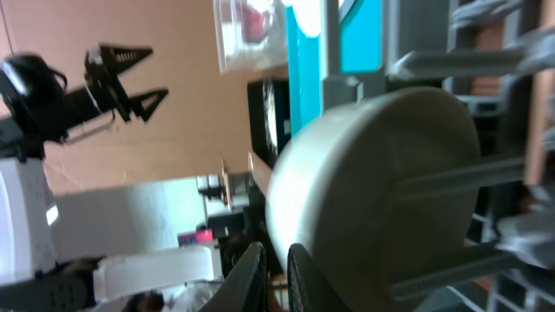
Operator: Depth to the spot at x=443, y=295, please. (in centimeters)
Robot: 19.9 cm
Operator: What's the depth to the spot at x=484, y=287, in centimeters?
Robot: 17.9 cm
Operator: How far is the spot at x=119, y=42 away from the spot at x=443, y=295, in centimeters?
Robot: 101.5 cm
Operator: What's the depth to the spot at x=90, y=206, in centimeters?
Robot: 378.3 cm
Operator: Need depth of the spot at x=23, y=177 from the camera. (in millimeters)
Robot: 417 mm
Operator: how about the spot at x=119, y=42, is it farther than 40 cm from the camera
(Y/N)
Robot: Y
